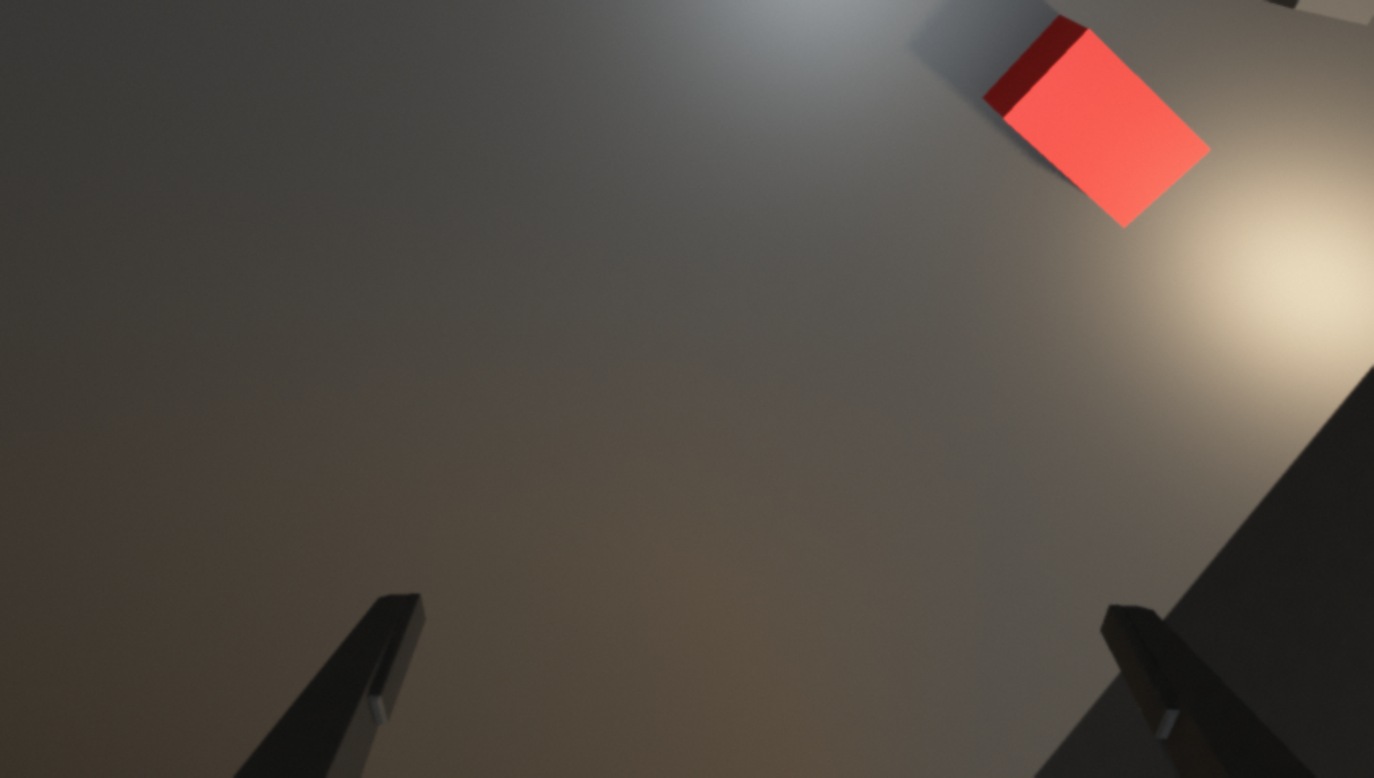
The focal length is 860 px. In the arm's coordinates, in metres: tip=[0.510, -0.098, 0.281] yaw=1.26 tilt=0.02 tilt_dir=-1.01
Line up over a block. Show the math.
Block: at (1094, 119)
Where the gripper would land: (736, 147)
Offset right in the image: about 0.117 m
Offset up in the image: about 0.020 m
Image right, in the arm's axes = (cos(yaw), sin(yaw)) = (cos(1.26), sin(1.26)) = (0.306, 0.952)
Image up, in the arm's axes = (-sin(yaw), cos(yaw)) = (-0.952, 0.306)
Move = offset right * image right + offset up * image up = 0.117 * (0.306, 0.952) + 0.020 * (-0.952, 0.306) = (0.017, 0.118) m
Goal = tip + move = (0.510, -0.098) + (0.017, 0.118) = (0.527, 0.020) m
Length of the move = sqrt(0.017^2 + 0.118^2) = 0.119 m
Lined up to begin with (within 0.02 m)? 0.119 >= 0.02, so no
